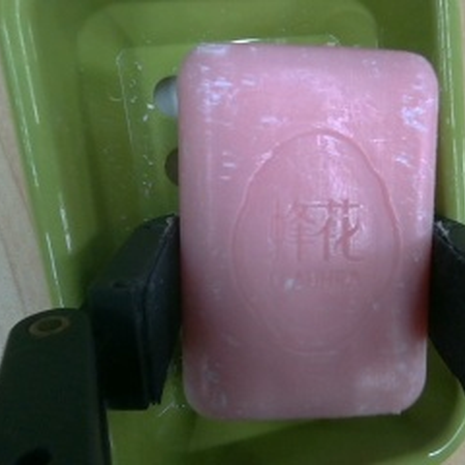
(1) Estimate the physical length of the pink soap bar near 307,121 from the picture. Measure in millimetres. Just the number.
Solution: 64
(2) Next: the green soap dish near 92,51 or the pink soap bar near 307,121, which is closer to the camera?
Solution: pink soap bar
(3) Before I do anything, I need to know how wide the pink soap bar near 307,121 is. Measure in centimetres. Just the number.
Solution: 4.3
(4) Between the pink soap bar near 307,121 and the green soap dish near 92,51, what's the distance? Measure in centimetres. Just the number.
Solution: 5.3
